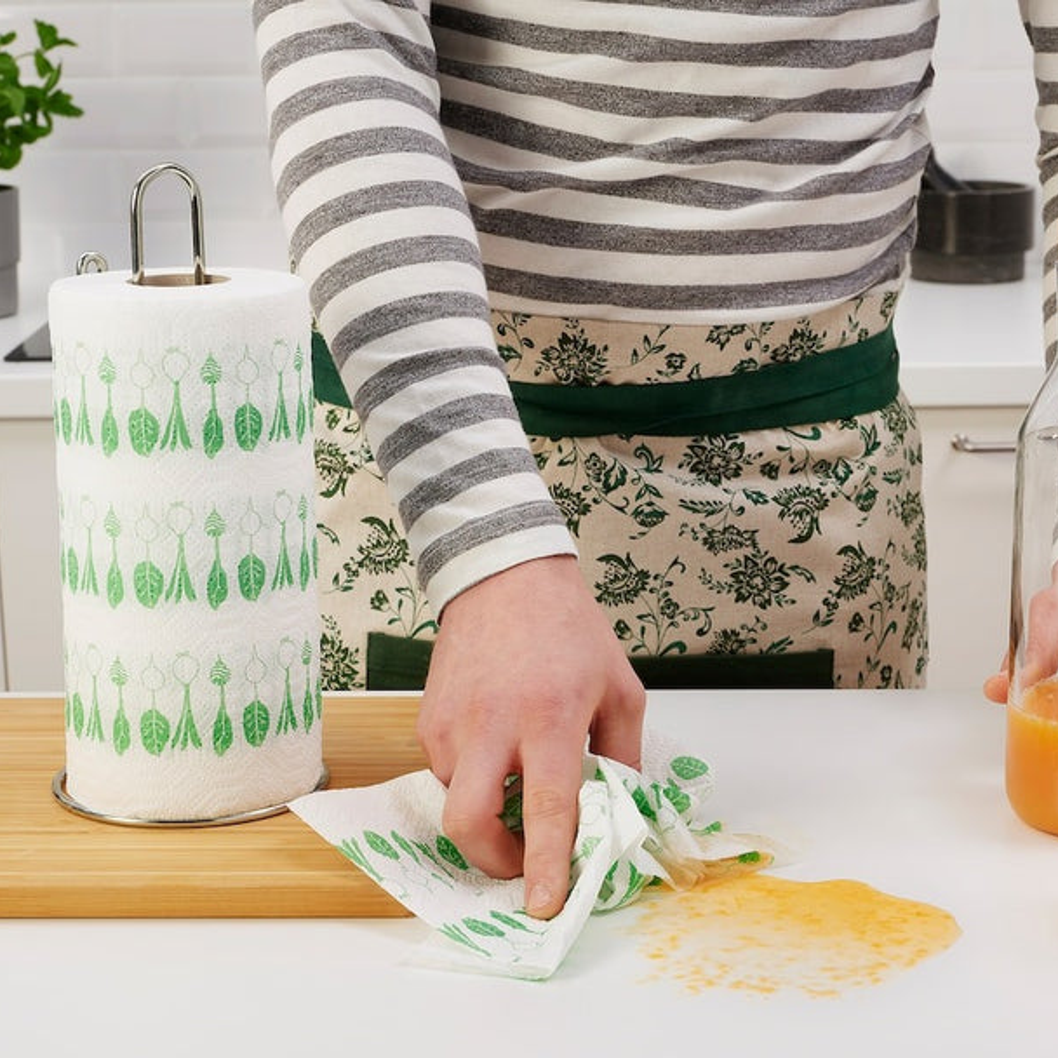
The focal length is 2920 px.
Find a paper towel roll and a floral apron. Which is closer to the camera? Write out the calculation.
Paper towel roll: at (185, 542), depth ≈ 125.3 cm
Floral apron: at (679, 502), depth ≈ 161.2 cm
Comparison: 125.3 < 161.2
Closer to the camera: paper towel roll
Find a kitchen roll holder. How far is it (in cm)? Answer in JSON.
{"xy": [166, 277], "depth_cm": 128.3}
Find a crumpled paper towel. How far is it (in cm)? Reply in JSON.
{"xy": [489, 907], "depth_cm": 123.5}
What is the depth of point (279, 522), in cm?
127.7
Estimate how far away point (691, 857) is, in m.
1.274
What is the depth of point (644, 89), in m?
1.529
